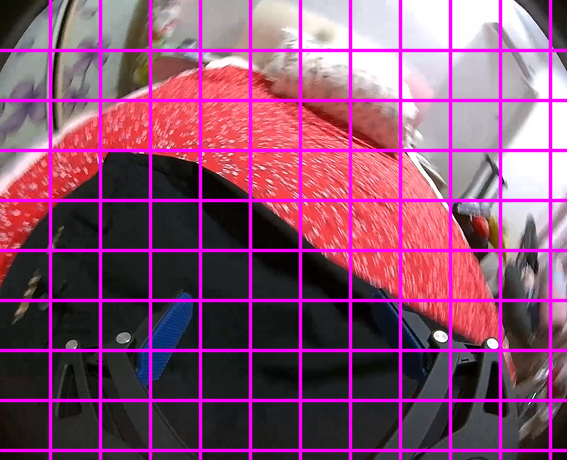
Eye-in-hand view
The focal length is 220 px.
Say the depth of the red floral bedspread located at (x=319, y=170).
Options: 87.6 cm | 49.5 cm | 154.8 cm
49.5 cm
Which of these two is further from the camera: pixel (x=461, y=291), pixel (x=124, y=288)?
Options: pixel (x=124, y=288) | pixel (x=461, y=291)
pixel (x=461, y=291)
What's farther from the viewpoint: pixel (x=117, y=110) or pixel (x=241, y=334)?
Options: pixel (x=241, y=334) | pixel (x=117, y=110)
pixel (x=117, y=110)
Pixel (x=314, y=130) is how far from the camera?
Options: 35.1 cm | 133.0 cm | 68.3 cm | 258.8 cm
68.3 cm
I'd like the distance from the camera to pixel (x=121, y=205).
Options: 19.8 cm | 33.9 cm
19.8 cm
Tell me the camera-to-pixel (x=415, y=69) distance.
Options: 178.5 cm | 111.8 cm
111.8 cm
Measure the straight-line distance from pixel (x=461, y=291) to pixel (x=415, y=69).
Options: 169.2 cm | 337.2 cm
169.2 cm
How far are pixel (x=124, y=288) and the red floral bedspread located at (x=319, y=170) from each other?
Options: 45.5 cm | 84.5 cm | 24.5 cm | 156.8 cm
45.5 cm
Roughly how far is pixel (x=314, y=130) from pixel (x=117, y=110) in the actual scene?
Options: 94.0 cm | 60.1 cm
60.1 cm
